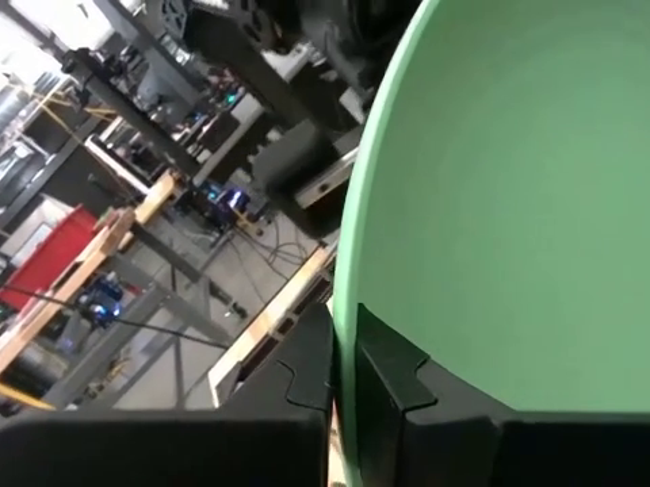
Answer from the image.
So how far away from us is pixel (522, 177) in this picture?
13.7 centimeters
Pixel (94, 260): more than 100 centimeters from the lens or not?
yes
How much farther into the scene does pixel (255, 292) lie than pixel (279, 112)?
244.9 centimeters
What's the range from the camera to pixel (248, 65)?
53.5 centimeters
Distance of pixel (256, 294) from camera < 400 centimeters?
yes
